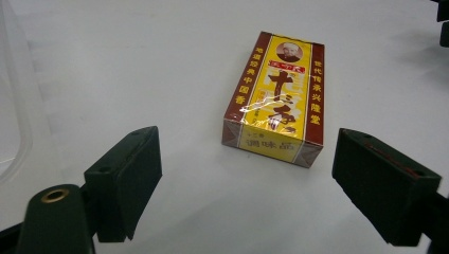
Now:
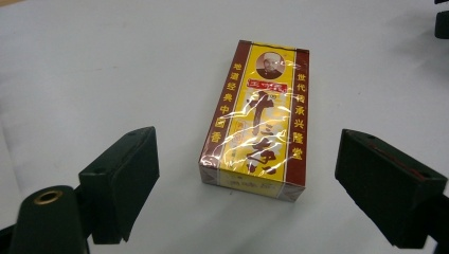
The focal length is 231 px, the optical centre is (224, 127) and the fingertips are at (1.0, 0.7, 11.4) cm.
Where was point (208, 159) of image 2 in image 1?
[232, 116]
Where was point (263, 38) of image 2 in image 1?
[282, 32]
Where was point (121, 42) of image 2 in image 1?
[148, 28]
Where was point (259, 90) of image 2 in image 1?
[280, 69]
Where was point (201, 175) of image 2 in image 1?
[223, 133]
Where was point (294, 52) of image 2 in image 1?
[311, 45]
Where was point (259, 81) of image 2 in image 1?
[279, 62]
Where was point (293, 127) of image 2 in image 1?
[311, 99]
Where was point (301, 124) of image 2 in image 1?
[318, 98]
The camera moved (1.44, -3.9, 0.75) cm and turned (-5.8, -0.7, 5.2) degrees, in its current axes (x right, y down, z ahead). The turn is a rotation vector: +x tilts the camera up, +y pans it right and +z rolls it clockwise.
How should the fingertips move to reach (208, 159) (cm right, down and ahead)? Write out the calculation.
Match in image 1: (232, 116)
Lens distortion: small
With the camera's turn undone = (232, 116) rotated by (5.8, 0.7, -5.2) degrees = (233, 92)
Disparity in y = 92 - 159 = -67 px
Pixels from centre = 92 - 127 = -35 px
Depth = (focal length × move down - pixels from centre × move ahead) / disparity = (231 × (-3.9) - (-35) × 0.75) / (-67) = (-900.9 - (-26.25)) / (-67) = -874.65 / (-67) = 13.1 cm
Right of the camera = (x - centre x) × depth / focal length = (208 - 224) × 13.1 / 231 = -0.9 cm
Down from the camera = (y - centre y) × depth / focal length = (159 - 127) × 13.1 / 231 = 1.8 cm
From the fingertips = (right, down, depth) - fingertips = (-0.9, 1.8, 13.1) - (1.0, 0.7, 11.4) = (-1.9, 1.1, 1.7) cm
Would closing now pinch that exact spot? maybe
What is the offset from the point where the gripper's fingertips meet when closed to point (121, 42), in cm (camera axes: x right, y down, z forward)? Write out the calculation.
Match in image 1: (148, 28)
Lens distortion: small
With the camera's turn undone = (148, 28) rotated by (5.8, 0.7, -5.2) degrees = (137, 7)
Disparity in y = 7 - 42 = -35 px
Pixels from centre = 7 - 127 = -120 px
Depth = (focal length × move down - pixels from centre × move ahead) / disparity = (231 × (-3.9) - (-120) × 0.75) / (-35) = (-900.9 - (-90)) / (-35) = -810.9 / (-35) = 23.2 cm
Right of the camera ≈ -10.5 cm
Down from the camera ≈ -8.6 cm
From the fingertips = (right, down, depth) - fingertips = (-10.5, -8.6, 23.2) - (1.0, 0.7, 11.4) = (-11.5, -9.3, 11.8) cm
Would closing now pinch that exact spot? no
